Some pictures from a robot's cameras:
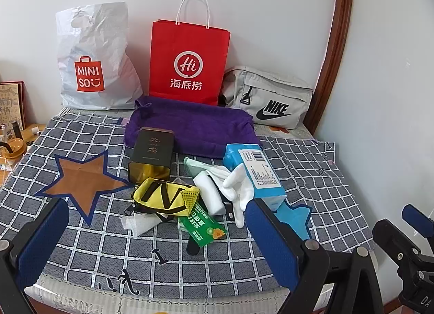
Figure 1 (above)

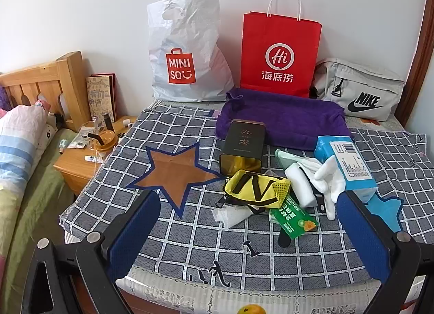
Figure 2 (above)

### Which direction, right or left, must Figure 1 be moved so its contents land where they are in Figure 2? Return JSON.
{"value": "right"}

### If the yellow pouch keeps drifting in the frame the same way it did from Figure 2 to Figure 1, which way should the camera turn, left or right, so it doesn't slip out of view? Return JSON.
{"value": "left"}

